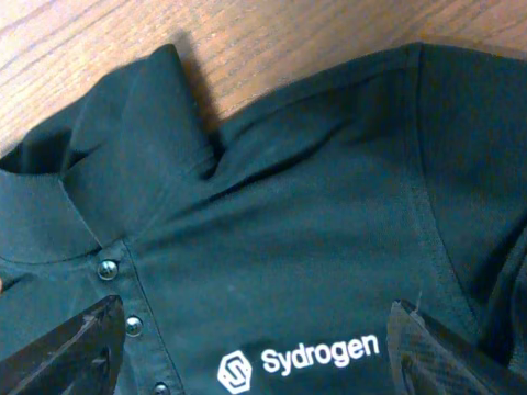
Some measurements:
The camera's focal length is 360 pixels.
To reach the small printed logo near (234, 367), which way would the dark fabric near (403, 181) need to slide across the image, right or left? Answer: Left.
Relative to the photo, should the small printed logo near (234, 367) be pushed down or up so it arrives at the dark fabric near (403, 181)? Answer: Up.
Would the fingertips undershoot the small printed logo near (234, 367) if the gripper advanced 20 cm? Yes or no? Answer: No.
